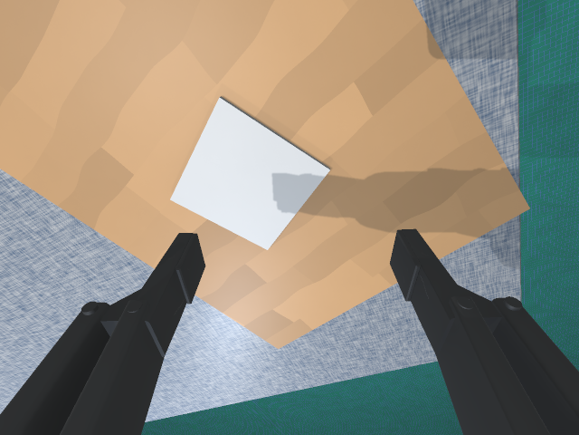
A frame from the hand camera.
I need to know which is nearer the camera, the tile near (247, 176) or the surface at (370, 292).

The tile near (247, 176) is the nearer one.

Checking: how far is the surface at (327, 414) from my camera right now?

Estimated at 184.2cm.

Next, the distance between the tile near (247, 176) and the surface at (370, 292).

I'd say 16.7cm.

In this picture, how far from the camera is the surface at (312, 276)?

26.6cm, roughly.

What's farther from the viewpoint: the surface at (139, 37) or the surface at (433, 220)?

The surface at (433, 220).

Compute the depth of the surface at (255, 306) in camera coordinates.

Close to 28.9cm.

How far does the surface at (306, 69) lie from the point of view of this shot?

The surface at (306, 69) sits about 17.4cm away.

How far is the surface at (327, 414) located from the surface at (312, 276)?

Best guess: 202.2cm.

